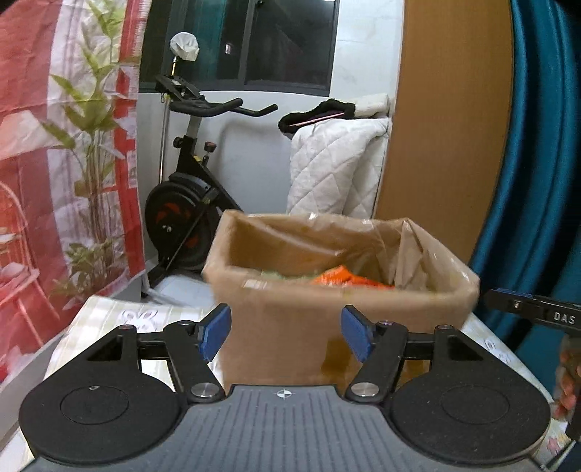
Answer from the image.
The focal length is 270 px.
| the white quilt @ [338, 167] compared to the exercise bike @ [189, 203], nearer | the white quilt |
| pixel [199, 366] vs the cardboard box @ [291, 320] nearer camera | pixel [199, 366] |
| measured distance the exercise bike @ [189, 203] to the white quilt @ [338, 167] | 73.8 cm |
| straight-line distance the wooden panel @ [447, 127] to the cardboard box @ [291, 320] | 61.4 cm |
| lens-to-wooden panel @ [447, 127] distance | 54.6 cm |
